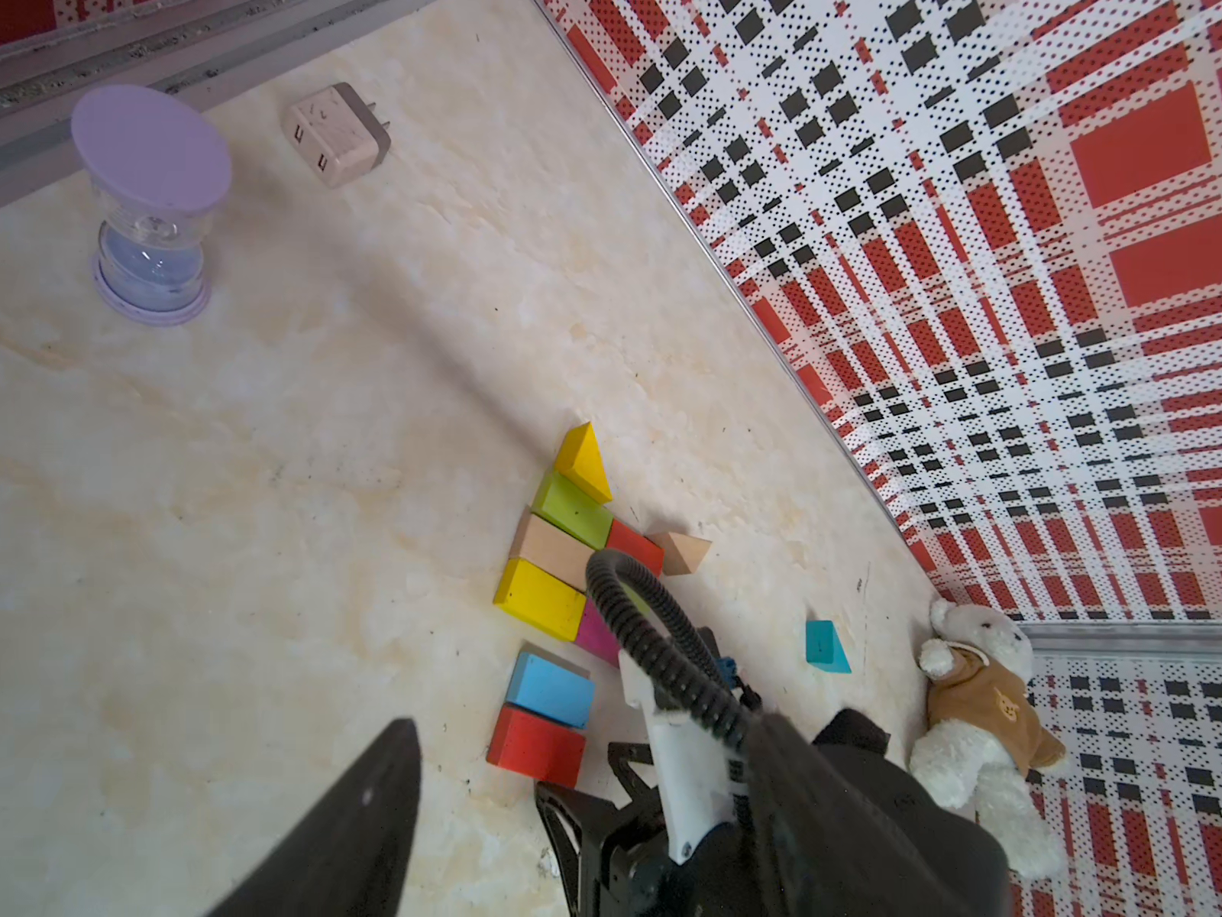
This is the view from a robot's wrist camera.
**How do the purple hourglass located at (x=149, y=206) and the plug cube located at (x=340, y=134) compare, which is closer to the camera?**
The purple hourglass

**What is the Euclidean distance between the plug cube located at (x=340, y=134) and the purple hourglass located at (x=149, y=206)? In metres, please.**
0.16 m

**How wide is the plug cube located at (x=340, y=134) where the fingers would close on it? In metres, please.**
0.05 m

